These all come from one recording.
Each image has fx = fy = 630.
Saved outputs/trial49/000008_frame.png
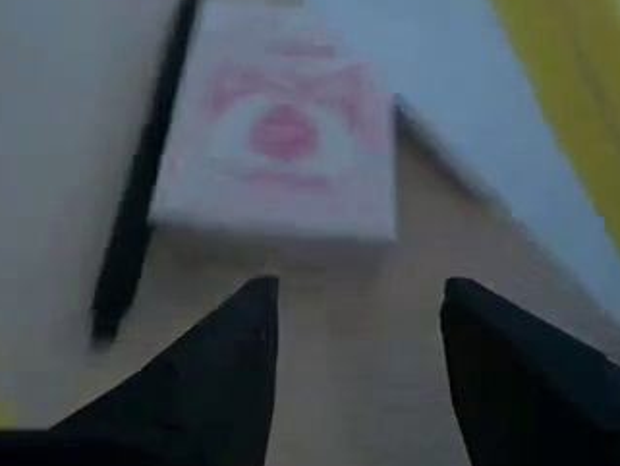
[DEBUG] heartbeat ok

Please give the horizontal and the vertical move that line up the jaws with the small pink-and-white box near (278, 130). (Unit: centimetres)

left 1.7 centimeters, up 0.2 centimeters

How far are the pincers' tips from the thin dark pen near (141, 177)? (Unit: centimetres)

11.7 centimeters

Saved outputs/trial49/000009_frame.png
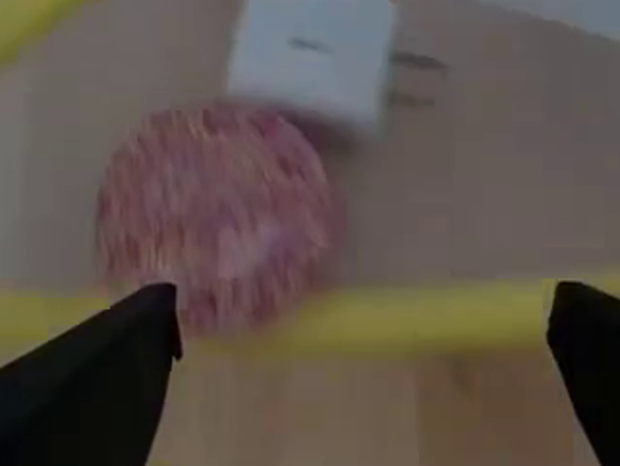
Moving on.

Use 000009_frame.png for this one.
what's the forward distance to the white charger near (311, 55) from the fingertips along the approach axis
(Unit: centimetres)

11.6 centimeters

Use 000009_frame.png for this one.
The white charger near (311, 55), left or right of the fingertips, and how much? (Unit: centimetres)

left 0.6 centimeters

